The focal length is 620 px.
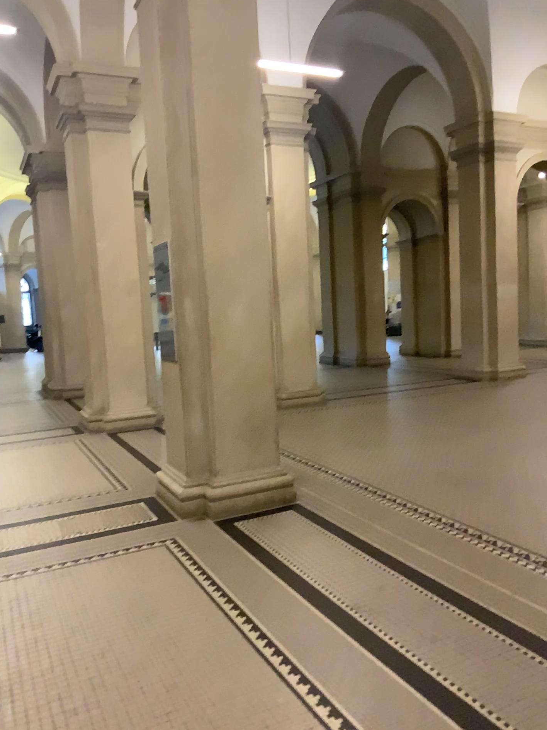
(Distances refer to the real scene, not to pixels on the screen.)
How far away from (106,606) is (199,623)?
0.55m

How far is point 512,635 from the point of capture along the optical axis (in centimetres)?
276

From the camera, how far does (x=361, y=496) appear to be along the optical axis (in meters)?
4.71

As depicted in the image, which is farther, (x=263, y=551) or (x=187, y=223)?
(x=187, y=223)

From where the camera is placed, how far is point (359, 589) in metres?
3.28

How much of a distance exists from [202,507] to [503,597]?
2245mm

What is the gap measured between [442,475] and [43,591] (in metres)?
3.07

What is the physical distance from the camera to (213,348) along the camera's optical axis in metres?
4.65

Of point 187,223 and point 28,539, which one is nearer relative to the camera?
point 28,539

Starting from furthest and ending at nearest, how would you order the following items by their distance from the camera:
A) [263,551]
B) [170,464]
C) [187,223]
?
1. [170,464]
2. [187,223]
3. [263,551]

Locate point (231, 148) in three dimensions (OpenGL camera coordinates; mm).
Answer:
(-311, 1598, -4517)

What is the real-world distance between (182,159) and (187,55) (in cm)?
72

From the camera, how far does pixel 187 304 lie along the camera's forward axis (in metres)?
4.65

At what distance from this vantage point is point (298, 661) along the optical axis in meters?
2.64

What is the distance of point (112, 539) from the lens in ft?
13.5

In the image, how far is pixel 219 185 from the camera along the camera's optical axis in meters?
4.51

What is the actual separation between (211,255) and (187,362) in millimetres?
840

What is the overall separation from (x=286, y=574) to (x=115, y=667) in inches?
44.6

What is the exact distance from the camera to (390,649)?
8.82 feet

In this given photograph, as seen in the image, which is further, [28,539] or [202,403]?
[202,403]

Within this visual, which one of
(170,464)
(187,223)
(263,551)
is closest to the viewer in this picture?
(263,551)

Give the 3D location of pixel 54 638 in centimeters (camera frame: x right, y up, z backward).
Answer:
(-103, -129, -293)

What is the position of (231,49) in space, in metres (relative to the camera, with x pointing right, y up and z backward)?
(-0.31, 2.30, -4.46)
